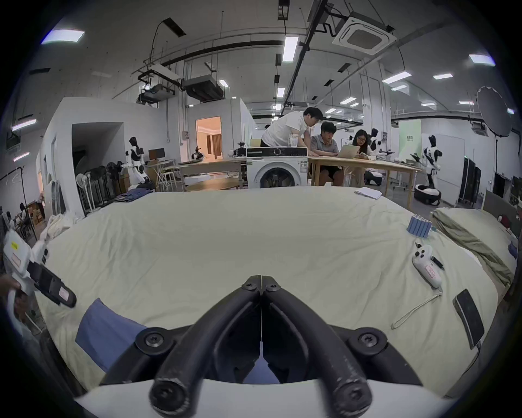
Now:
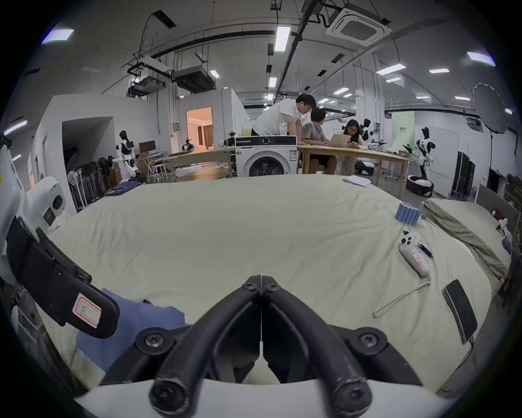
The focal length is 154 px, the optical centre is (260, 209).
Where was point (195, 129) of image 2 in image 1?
[204, 138]
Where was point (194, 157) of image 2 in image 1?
[204, 167]
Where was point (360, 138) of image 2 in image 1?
[368, 148]
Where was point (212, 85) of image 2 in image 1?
[221, 95]
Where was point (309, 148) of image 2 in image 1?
[319, 159]
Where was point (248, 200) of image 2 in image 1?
[263, 212]
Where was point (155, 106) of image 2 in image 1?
[165, 114]
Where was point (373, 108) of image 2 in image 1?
[380, 117]
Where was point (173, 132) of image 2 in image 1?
[182, 140]
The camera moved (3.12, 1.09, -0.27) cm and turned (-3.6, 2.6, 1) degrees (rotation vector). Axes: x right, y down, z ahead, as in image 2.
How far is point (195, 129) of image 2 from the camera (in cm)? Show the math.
Match in image 1: (204, 138)
Lens distortion: too large to triangulate
Depth ≈ 574.5 cm
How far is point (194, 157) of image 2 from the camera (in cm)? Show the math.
Match in image 1: (204, 167)
Lens distortion: too large to triangulate
Depth ≈ 148.3 cm
